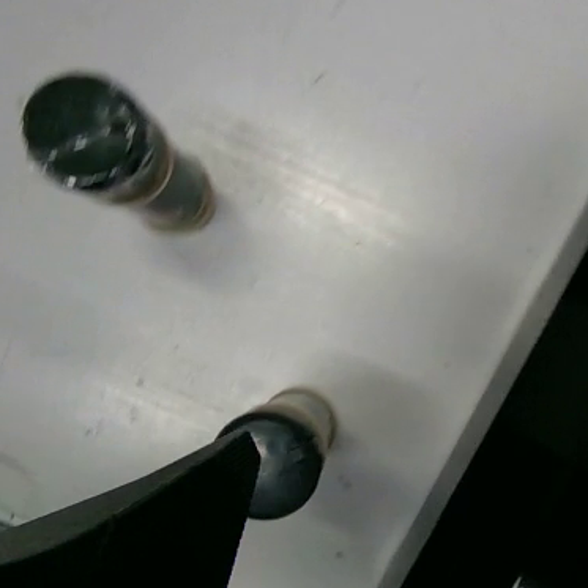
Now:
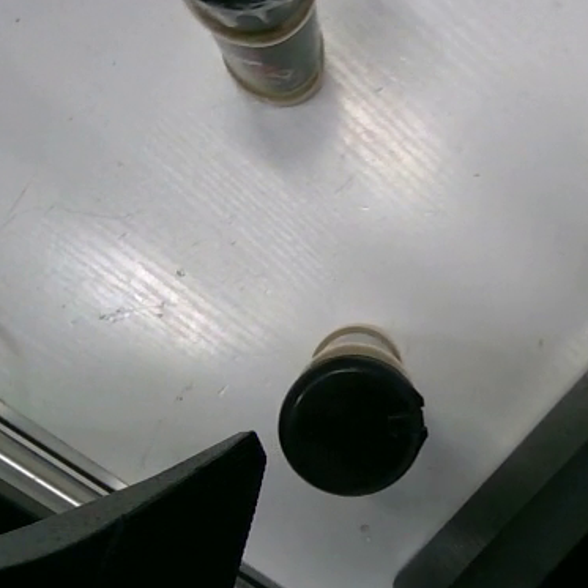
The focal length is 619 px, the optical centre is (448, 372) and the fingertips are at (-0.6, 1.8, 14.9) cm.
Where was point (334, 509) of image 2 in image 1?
[309, 544]
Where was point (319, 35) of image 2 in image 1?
[198, 173]
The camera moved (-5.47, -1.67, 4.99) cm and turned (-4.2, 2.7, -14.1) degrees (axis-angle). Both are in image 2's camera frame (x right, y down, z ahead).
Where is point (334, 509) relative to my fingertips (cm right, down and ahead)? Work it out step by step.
Same point in image 1: (309, 544)
Lens distortion: small
Without the rotation = (309, 544) rotated by (4.2, -2.7, 14.1) degrees = (248, 456)
Parallax in x = 248 − 334 = -86 px
Pixels from centre = 248 − 448 = -200 px
Depth = (focal length × move right − pixels from centre × move ahead) ÷ parallax = (619 × (-5.47) − (-200) × 4.99) ÷ (-86) = (-3385.93 − (-998)) ÷ (-86) = -2387.93 ÷ (-86) = 27.8 cm
Right of the camera = (x − centre x) × depth ÷ focal length = (334 − 448) × 27.8 ÷ 619 = -5.1 cm
Down from the camera = (y − centre y) × depth ÷ focal length = (509 − 372) × 27.8 ÷ 619 = 6.2 cm
From the fingertips = (right, down, depth) − fingertips = (-5.1, 6.2, 27.8) − (-0.6, 1.8, 14.9) = (-4.5, 4.4, 12.9) cm
Between the fingers? no
